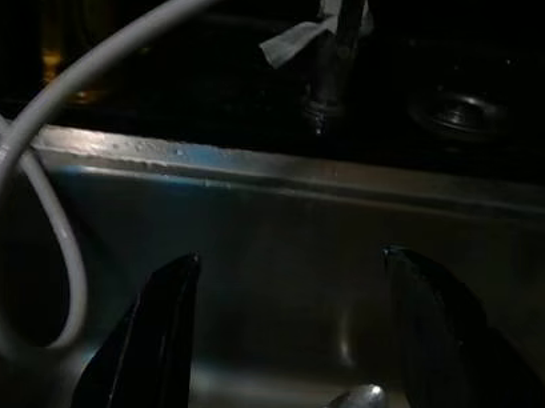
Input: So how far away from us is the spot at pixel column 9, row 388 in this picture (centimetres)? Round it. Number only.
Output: 40
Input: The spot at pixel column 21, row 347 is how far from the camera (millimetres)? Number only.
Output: 243
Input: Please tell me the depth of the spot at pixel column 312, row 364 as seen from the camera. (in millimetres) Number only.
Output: 443
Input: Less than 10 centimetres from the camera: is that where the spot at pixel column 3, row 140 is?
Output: No
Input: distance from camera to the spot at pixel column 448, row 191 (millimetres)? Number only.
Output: 374
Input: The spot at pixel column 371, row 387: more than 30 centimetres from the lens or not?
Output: Yes
